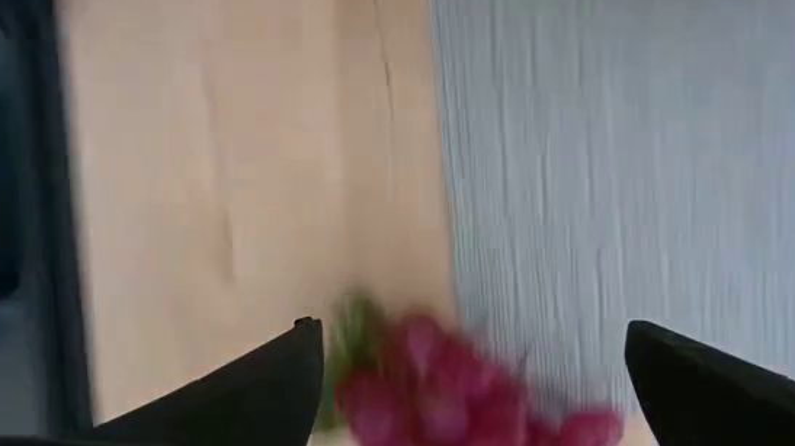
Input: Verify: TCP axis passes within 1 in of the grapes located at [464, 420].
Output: No.
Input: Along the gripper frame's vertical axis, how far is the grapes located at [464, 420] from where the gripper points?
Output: Move 2.3 in down.
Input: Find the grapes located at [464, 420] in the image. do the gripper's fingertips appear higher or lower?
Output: The gripper's fingertips are higher in the image.
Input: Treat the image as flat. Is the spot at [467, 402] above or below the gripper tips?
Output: In the image, the spot at [467, 402] is below the gripper tips.
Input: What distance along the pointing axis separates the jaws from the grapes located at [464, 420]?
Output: Close to 1.7 in.
